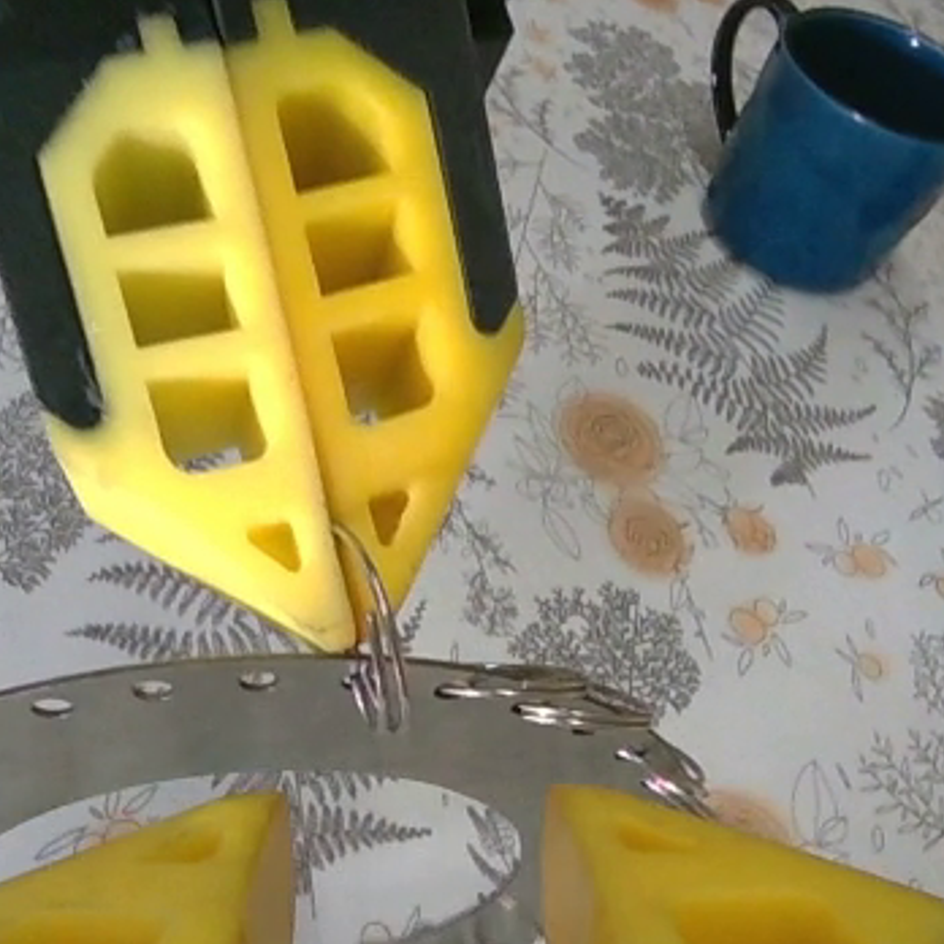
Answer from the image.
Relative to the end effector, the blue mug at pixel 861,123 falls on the right.
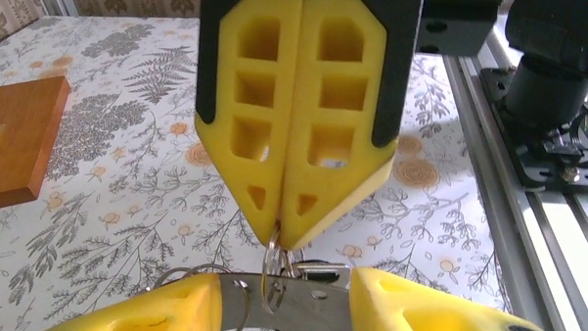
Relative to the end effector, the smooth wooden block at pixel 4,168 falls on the left.
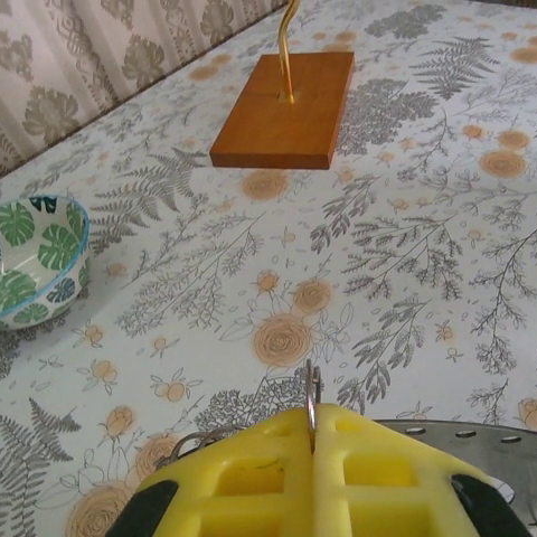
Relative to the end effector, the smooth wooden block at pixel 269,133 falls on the left.
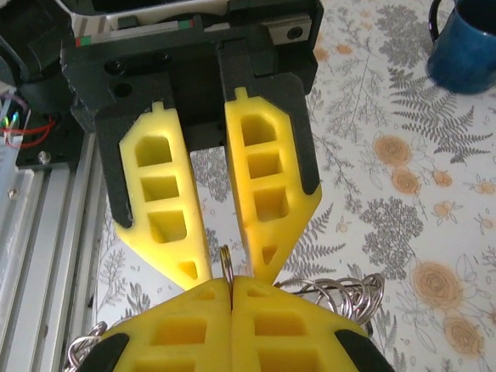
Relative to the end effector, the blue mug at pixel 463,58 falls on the right.
